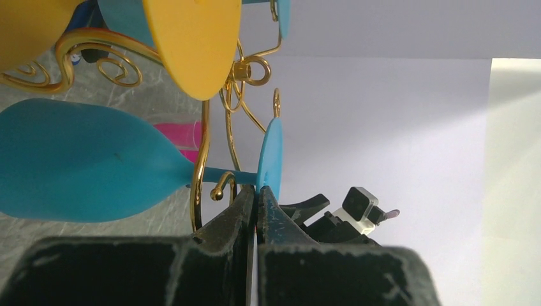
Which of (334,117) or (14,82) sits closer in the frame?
(14,82)

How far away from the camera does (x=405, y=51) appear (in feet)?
2.658

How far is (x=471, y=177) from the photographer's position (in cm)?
79.3

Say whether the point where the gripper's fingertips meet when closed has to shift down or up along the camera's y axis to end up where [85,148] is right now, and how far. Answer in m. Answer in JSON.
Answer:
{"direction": "up", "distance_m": 0.021}

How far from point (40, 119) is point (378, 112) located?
844mm

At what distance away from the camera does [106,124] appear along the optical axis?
0.163 metres

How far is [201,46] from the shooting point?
0.310 feet

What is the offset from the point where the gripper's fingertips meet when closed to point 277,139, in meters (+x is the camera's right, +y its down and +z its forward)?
(0.011, -0.027, 0.027)

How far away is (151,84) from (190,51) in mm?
594

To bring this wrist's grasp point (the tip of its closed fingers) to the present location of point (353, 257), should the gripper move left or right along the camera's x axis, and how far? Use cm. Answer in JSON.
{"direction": "right", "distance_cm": 1.6}

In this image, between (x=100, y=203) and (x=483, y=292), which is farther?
(x=483, y=292)

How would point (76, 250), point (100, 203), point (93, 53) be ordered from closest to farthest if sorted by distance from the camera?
point (76, 250) → point (100, 203) → point (93, 53)

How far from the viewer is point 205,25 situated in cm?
9.5

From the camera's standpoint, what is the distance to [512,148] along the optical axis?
80.0cm

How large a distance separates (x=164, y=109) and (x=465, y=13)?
73.9 centimetres

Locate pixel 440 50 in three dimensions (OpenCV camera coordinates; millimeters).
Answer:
(489, -300, 780)

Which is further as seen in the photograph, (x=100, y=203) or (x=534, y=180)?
(x=534, y=180)

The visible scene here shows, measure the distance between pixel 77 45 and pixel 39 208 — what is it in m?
0.115

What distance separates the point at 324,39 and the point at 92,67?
23.33 inches

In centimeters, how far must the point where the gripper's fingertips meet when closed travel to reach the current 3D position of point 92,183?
9.2

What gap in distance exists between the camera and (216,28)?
0.343 ft

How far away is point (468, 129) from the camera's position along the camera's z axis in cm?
80.2

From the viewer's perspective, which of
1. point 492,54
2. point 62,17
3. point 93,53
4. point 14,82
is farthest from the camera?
point 492,54

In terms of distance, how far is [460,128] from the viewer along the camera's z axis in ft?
2.645

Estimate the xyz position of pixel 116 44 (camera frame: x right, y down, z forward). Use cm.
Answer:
(-10.2, -7.4, 18.2)

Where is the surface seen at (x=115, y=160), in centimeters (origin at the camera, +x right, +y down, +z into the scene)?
(-8.7, 0.3, 15.3)

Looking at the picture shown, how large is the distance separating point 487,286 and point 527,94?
0.576 m
